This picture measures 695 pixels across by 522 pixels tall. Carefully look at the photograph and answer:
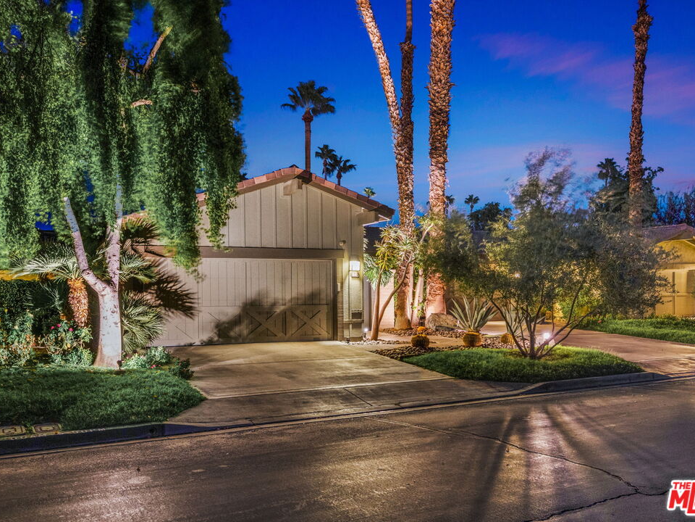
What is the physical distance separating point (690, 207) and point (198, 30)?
129 feet

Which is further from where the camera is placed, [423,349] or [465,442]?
[423,349]

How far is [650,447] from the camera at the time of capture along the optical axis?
22.4 feet

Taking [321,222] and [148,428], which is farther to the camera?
[321,222]

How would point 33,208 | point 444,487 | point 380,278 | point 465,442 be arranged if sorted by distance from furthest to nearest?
point 380,278 > point 33,208 > point 465,442 > point 444,487

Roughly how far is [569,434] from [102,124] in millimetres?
7695

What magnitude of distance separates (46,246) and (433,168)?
40.0ft

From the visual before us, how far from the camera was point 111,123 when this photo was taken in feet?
28.8

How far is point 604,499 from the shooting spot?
520 centimetres

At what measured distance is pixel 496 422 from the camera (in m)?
8.14

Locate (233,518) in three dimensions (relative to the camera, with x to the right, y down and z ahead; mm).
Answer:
(-925, 2086, 4797)

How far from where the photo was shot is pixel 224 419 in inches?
321

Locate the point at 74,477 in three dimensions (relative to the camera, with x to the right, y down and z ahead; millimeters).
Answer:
(-2705, 2144, 5836)

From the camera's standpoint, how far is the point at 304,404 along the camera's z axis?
358 inches

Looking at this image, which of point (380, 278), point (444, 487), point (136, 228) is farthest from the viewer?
point (380, 278)

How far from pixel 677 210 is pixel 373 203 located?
109ft

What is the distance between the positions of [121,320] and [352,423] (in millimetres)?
5668

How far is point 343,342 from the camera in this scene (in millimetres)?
16267

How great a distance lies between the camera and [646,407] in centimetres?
907

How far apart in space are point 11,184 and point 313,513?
621cm

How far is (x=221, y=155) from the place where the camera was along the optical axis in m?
9.56

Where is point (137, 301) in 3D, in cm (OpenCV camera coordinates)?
(-469, 91, 1314)

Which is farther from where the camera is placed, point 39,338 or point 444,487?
point 39,338
